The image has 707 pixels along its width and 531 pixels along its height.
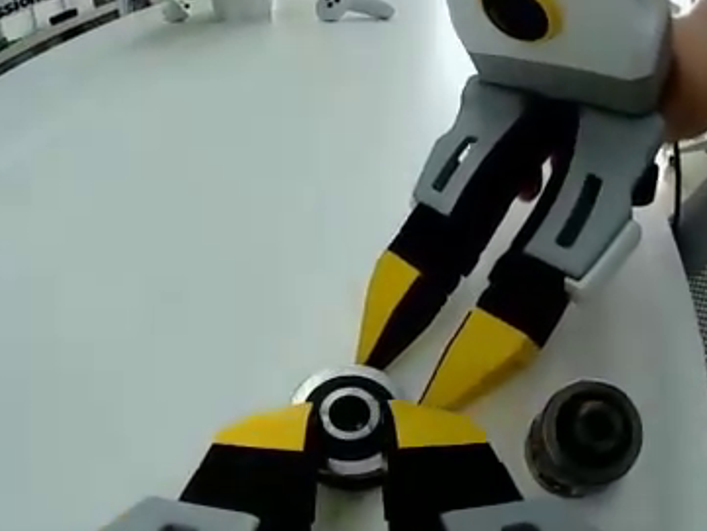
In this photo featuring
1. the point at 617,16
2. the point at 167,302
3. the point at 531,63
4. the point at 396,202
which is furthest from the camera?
the point at 396,202

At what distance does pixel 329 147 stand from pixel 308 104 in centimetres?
8.3

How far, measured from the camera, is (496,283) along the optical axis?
0.129 metres

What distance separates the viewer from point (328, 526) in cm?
11.8

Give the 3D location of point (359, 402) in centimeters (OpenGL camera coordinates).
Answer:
(0.2, -4.5, -13.2)

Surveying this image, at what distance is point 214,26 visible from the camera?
0.621 metres

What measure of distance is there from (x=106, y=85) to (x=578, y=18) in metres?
0.548

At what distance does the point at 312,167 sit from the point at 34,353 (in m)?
0.204

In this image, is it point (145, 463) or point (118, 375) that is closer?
point (145, 463)

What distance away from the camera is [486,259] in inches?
7.92

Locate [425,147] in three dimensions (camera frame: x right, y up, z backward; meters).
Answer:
(0.051, 0.083, -0.282)

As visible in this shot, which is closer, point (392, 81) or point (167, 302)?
point (167, 302)

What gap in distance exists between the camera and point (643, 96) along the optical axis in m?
0.099

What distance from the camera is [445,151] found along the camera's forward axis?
0.518 feet

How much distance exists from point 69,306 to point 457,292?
199 millimetres

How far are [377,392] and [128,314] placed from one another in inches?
5.02

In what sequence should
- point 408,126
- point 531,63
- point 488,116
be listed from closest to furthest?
point 531,63
point 488,116
point 408,126

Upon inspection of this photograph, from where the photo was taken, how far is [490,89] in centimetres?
15.1

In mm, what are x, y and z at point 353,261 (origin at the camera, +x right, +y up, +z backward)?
(0, 2, -205)

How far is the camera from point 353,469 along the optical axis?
119mm

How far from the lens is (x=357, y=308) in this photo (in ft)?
0.602

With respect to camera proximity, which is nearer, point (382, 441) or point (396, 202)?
point (382, 441)

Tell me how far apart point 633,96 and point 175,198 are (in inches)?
9.86
